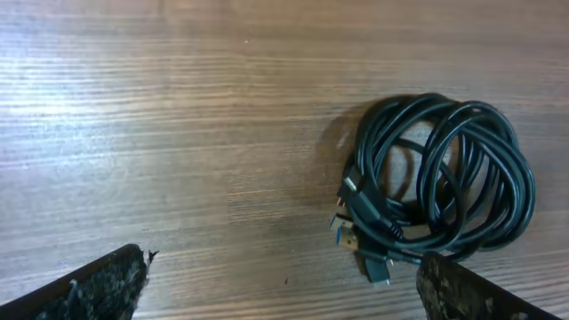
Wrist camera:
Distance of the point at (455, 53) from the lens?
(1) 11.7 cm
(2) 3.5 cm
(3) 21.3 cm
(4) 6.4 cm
3
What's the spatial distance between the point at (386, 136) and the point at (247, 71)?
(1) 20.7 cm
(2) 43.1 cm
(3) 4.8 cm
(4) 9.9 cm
4
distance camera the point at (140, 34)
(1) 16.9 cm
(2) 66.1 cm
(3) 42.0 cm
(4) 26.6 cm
1
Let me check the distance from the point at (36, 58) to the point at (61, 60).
1.3 cm
